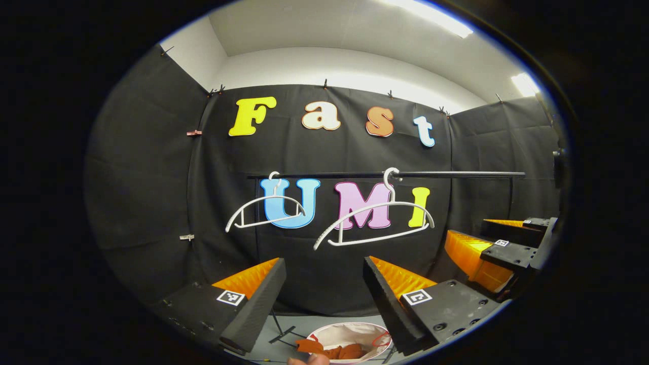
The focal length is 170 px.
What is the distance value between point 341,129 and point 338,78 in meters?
0.519

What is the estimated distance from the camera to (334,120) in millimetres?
924

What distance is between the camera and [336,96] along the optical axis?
0.931 metres

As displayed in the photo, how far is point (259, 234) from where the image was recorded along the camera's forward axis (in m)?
0.826

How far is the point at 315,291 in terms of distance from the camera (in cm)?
83.1

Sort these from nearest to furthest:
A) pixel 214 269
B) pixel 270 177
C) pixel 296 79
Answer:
pixel 270 177
pixel 214 269
pixel 296 79

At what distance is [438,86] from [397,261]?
1.894 meters

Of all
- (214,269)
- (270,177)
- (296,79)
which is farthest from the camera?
(296,79)

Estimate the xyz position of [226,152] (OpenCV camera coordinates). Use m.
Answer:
(-0.587, -0.224, 0.829)

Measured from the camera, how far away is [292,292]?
0.824 m

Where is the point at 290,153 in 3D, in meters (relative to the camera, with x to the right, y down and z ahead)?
(-0.191, -0.204, 0.886)

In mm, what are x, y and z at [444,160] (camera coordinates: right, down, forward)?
(926, -219, 975)

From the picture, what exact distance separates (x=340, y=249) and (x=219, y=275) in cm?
86.7

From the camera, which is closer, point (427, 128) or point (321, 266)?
point (321, 266)

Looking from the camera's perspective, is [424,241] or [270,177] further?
[424,241]

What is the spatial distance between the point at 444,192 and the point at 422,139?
47.6 cm

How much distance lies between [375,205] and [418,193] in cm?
75.6

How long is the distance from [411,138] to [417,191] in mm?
417

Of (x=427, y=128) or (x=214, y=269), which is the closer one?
(x=214, y=269)

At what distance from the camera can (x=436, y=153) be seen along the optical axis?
0.977 m

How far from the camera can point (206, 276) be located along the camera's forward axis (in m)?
0.708

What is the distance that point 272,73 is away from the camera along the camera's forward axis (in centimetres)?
91.0

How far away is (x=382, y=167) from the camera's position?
3.097 feet
